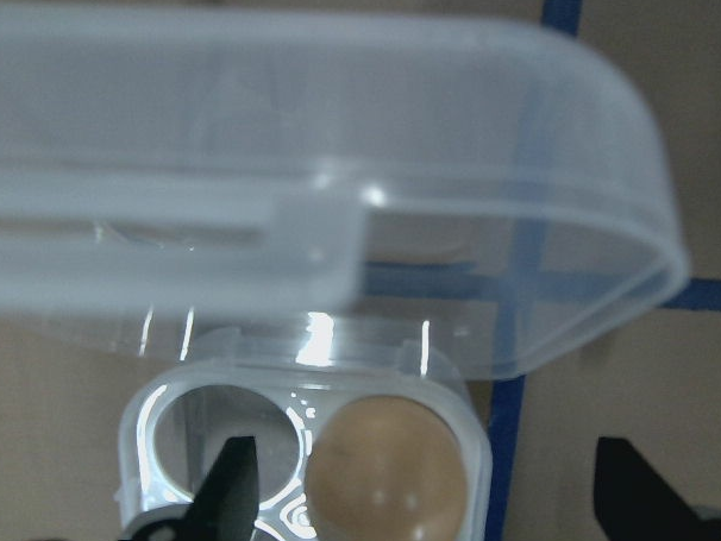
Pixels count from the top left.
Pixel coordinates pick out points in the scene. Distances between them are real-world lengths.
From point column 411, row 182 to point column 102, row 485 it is 0.155 meters.
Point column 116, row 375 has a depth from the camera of 0.187 meters.
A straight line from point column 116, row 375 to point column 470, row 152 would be 0.137 meters long.
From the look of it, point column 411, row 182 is 0.163 meters from the camera.
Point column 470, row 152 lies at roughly 0.160 meters from the camera.
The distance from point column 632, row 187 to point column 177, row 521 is 0.146 meters.
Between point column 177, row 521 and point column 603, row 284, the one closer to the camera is point column 177, row 521.
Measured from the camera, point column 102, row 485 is 0.200 meters away.
